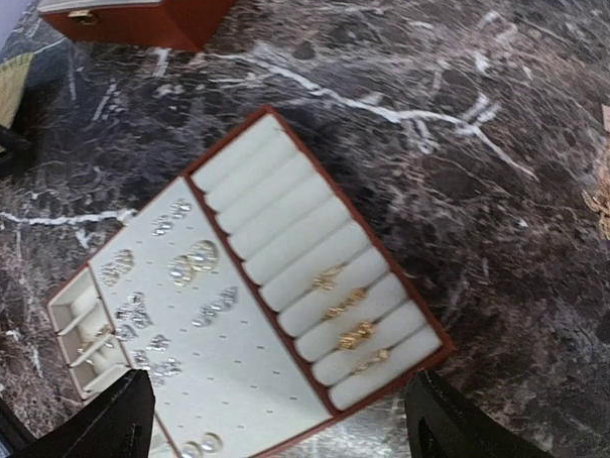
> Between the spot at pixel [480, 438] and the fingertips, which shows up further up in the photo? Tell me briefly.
In the photo, the fingertips appear further up.
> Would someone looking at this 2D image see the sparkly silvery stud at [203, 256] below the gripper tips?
No.
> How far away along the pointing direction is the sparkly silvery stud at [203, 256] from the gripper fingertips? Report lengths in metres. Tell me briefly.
0.085 meters forward.
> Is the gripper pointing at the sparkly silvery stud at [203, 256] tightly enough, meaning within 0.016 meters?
No
